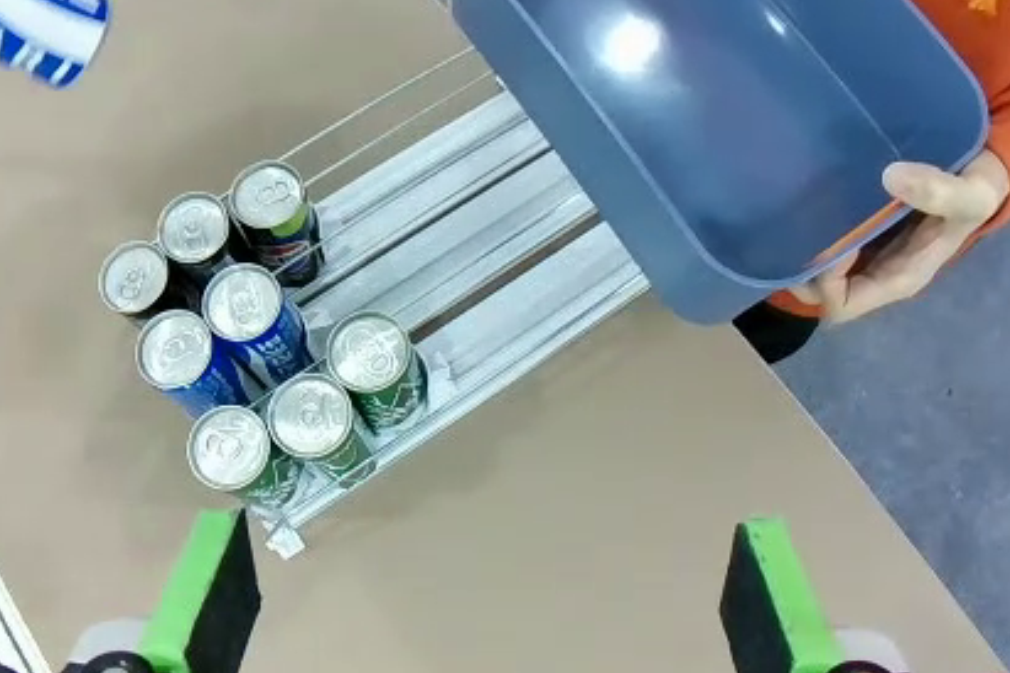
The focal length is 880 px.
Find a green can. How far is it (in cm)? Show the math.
Position in the image: (234, 453)
Endpoints: (227, 492), (263, 422)
Size in pixels = sqrt((263 - 227)^2 + (492 - 422)^2) = 79 px
Real size: about 4.8 cm
Distance from the camera = focal length * real size / size in pixels = 880 * 4.8 / 79 = 53.5 cm
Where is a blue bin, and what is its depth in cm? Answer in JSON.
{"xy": [713, 57], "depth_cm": 53.0}
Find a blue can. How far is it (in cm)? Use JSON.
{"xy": [15, 8], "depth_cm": 34.4}
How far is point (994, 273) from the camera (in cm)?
165.0
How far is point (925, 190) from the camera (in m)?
0.390
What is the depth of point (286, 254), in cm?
62.0
